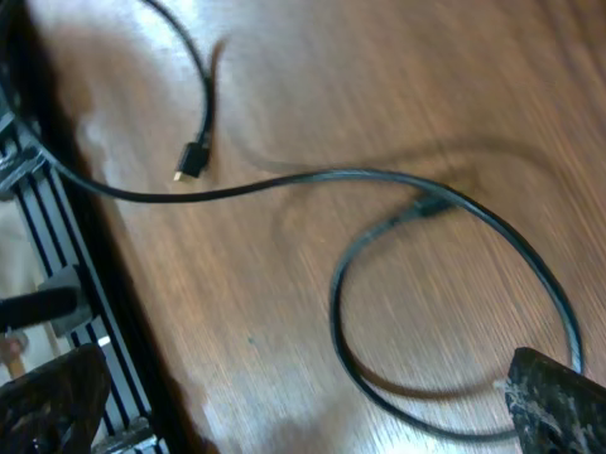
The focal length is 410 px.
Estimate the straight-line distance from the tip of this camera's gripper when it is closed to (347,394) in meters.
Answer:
0.176

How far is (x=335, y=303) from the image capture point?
25.1 cm

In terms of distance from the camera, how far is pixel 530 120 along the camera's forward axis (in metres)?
0.202

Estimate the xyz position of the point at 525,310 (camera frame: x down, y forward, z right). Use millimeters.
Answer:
(43, 210, 115)

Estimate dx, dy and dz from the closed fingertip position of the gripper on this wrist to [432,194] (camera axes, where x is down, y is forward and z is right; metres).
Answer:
(-0.052, 0.129, 0.070)

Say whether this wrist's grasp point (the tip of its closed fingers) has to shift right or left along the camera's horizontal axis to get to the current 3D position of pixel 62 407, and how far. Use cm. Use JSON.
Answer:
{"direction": "left", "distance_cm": 4.7}

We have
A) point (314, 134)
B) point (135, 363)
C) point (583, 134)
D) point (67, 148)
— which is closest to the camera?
point (583, 134)

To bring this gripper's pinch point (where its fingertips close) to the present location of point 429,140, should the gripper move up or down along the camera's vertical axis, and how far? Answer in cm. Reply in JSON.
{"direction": "up", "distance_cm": 8.2}

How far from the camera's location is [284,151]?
10.21 inches

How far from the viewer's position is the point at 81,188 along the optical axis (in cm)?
33.3

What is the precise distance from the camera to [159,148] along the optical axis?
30.1 cm

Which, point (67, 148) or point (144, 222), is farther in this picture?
point (67, 148)

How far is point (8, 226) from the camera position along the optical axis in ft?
1.254

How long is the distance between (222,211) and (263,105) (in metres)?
0.076

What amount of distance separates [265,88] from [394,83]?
0.083 meters

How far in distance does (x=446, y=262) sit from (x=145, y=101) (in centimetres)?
23.8

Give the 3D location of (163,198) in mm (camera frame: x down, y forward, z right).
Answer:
(-20, 291, -98)

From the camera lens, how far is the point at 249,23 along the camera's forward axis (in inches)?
10.35

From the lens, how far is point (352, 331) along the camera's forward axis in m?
0.249

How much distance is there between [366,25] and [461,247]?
5.36 inches

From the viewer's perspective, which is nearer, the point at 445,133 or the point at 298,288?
the point at 445,133

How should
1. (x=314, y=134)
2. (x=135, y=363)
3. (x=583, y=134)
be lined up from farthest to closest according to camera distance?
(x=135, y=363)
(x=314, y=134)
(x=583, y=134)

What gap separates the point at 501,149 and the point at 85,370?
0.671 ft

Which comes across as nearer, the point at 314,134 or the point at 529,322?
the point at 529,322

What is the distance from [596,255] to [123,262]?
0.312m

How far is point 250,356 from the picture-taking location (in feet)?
0.923

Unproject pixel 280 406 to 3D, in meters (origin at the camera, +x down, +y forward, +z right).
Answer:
(0.120, 0.274, -0.015)
